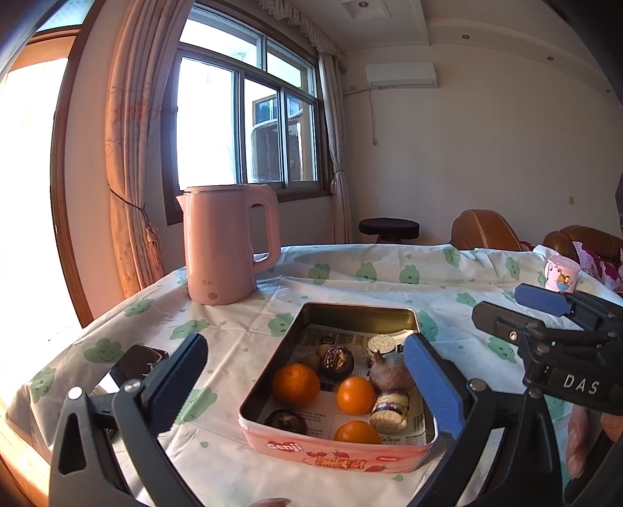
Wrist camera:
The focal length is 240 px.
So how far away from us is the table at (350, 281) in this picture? 45.8 centimetres.
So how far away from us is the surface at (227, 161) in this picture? 136.9 centimetres.
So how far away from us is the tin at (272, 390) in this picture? 19.9 centimetres.
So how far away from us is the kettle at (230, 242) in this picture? 40.4 centimetres.
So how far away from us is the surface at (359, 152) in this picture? 242.3 centimetres.
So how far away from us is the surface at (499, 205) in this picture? 181.7 centimetres.
